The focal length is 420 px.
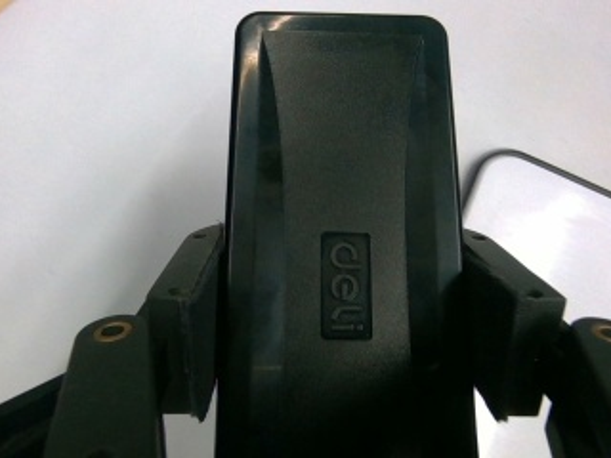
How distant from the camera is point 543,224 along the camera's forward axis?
18.4 centimetres

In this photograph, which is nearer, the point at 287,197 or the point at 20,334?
the point at 287,197

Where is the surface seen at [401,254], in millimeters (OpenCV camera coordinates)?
(18, 5, 78)

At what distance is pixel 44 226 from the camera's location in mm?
172

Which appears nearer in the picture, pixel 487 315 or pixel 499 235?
pixel 487 315

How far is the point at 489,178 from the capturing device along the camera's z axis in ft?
0.63

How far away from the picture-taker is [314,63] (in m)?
0.08

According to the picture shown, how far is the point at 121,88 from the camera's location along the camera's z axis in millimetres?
200

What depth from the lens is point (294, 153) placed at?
0.08 m

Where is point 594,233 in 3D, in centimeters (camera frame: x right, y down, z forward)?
(12.8, 0.2, 18.4)

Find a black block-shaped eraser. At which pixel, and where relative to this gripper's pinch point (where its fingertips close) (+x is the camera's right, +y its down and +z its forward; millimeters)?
[342, 191], offset (0, -15, -34)

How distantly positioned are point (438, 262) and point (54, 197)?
0.550 feet

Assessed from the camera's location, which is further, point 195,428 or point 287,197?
point 195,428

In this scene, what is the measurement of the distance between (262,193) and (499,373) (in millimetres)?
51

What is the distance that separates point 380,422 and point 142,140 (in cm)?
16.6

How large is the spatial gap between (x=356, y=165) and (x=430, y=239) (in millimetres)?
20

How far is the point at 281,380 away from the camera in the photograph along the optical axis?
72mm

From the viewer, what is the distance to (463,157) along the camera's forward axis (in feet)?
0.65
